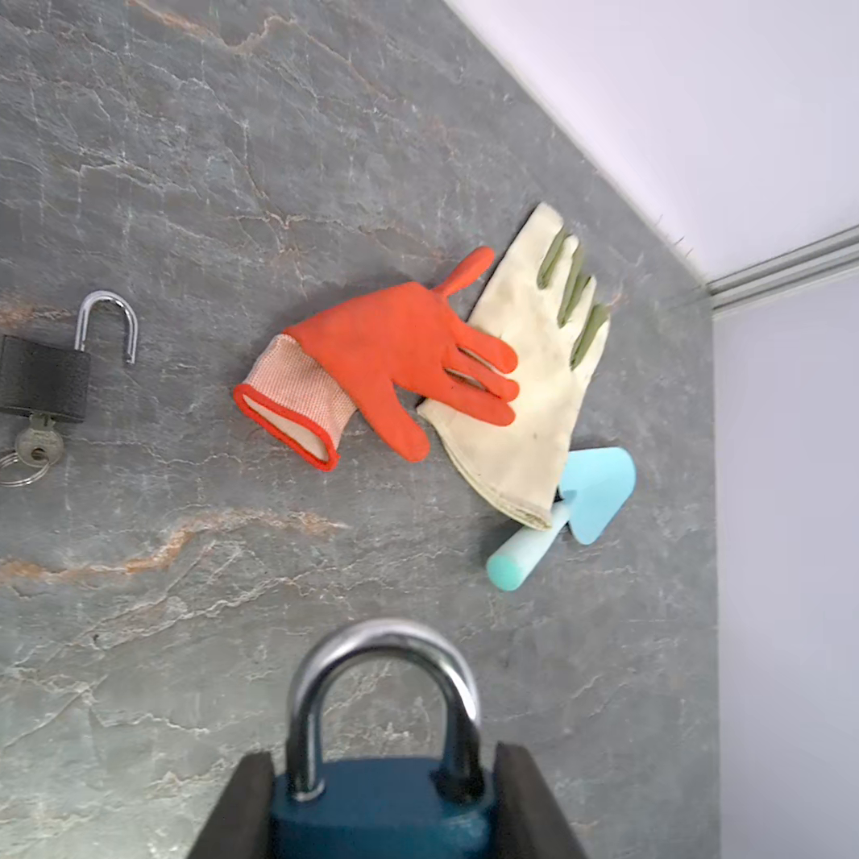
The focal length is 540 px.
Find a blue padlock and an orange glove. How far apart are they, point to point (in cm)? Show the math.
Blue padlock: at (380, 827), depth: about 7.7 cm
Orange glove: at (391, 340), depth: about 31.4 cm
Offset across the image: about 12.1 cm
Depth offset = 31.4 - 7.7 = 23.7 cm
Straight-line distance = sqrt(offset across the image^2 + depth offset^2) = sqrt(12.1^2 + 23.7^2) = 26.6 cm
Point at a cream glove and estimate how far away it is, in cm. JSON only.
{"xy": [536, 310], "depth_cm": 43.1}
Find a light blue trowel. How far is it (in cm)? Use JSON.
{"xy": [595, 488], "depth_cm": 44.8}
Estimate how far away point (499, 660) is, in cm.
38.0
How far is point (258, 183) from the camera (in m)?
0.307
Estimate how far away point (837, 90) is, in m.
0.492
